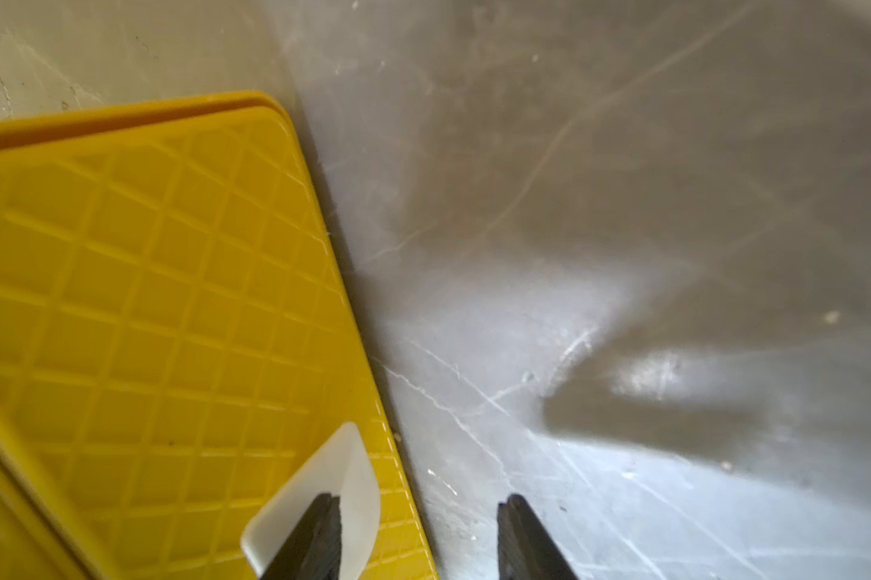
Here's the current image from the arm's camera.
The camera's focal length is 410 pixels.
The straight-line distance between the gripper tips and the drawer located at (135, 297) is 7.3 centimetres.
The straight-line distance between the gripper tips and the white handle located at (353, 459) is 2.2 centimetres.
